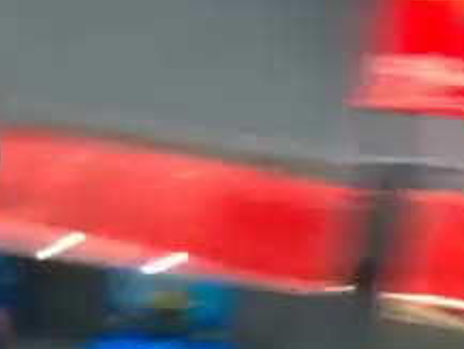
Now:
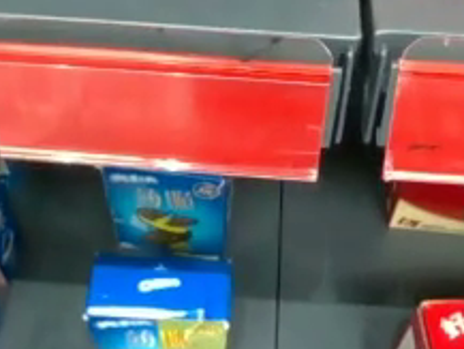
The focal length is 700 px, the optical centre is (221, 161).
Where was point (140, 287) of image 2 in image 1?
out of view
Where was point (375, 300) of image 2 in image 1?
out of view
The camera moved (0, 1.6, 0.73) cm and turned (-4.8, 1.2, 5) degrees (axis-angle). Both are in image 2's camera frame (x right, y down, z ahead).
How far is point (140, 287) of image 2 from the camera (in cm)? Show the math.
Same point in image 1: out of view, so can't triangulate
Depth by eye ≈ 47.3 cm
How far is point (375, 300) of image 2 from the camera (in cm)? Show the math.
Same point in image 1: out of view, so can't triangulate
Depth by eye ≈ 59.9 cm
